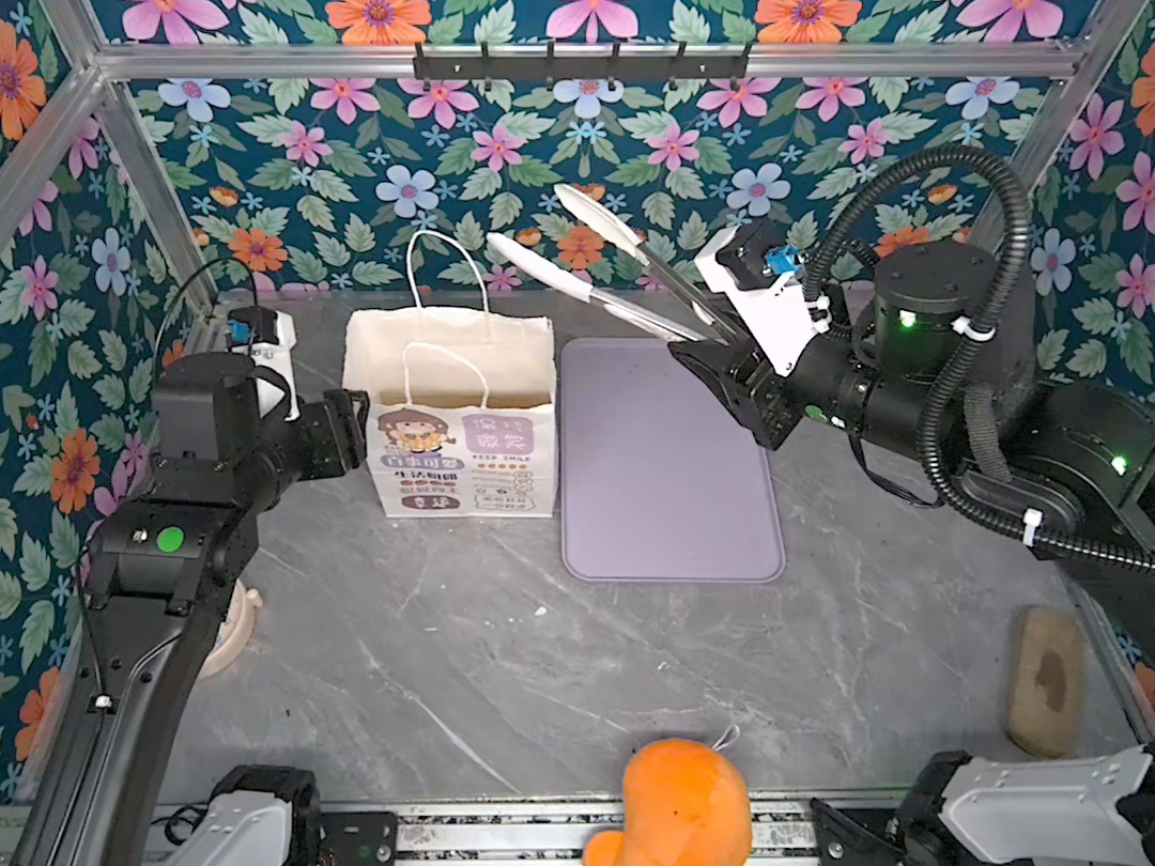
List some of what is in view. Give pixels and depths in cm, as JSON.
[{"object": "orange plush toy", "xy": [689, 824], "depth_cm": 69.5}, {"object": "black hook rail", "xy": [481, 65], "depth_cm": 93.4}]
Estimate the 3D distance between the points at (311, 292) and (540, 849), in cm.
85.6
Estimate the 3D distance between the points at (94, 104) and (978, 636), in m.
1.208
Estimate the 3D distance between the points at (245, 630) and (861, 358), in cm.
73.0
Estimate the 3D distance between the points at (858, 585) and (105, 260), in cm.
103.6
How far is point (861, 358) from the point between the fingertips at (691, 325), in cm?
14.3
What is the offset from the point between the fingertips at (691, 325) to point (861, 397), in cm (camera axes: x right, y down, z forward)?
7.5, 4.8, -12.5
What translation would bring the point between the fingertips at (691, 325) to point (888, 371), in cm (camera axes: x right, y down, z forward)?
7.6, 3.3, -15.7
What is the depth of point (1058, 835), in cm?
55.0
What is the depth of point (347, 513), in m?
1.005
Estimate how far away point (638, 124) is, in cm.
104.5
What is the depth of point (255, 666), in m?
0.883
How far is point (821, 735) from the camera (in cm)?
82.9
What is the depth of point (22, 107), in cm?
85.7
